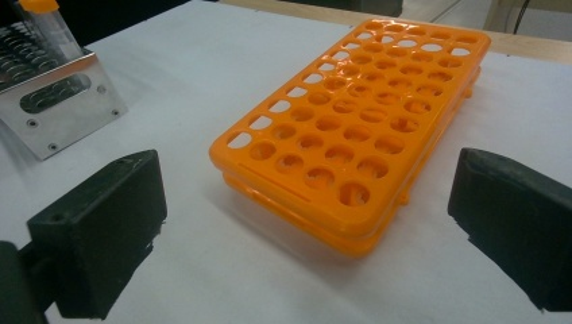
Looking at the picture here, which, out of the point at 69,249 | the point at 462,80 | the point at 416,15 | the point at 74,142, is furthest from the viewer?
the point at 416,15

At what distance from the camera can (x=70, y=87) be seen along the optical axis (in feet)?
0.99

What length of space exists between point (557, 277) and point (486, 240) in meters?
0.02

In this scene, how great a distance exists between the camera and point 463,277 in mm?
168

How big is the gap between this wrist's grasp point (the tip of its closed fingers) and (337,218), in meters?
0.05

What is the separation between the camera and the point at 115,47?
49.9cm

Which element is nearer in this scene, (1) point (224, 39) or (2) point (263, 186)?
(2) point (263, 186)

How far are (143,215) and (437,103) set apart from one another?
0.20 m

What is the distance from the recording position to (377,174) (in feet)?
0.57

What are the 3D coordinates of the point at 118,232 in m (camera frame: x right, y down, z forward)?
(-0.038, 0.016, 0.067)

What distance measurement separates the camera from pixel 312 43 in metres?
0.41

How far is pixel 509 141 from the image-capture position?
9.31 inches

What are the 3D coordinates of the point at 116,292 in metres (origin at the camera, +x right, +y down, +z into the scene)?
(-0.038, 0.029, 0.066)

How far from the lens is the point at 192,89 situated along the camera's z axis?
366 millimetres

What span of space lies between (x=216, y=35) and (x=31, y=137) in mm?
297

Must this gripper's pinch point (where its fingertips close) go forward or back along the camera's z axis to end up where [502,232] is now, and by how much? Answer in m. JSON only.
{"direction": "back", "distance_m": 0.042}

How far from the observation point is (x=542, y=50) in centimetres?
35.6

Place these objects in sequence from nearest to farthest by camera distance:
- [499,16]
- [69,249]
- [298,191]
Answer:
[69,249]
[298,191]
[499,16]

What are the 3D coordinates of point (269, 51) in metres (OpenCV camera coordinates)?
(-0.023, -0.154, 0.411)

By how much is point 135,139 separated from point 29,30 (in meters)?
0.25

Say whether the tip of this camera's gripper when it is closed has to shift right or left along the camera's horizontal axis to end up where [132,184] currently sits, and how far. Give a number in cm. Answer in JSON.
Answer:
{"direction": "left", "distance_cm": 4.7}

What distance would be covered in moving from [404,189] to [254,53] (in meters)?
0.31

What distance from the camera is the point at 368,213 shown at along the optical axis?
15.1cm

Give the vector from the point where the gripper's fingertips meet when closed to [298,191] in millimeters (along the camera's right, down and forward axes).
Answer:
(-1, 10, 55)

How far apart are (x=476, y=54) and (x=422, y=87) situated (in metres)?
0.07

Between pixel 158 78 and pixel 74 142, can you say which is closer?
pixel 74 142

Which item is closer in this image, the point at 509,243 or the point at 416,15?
the point at 509,243
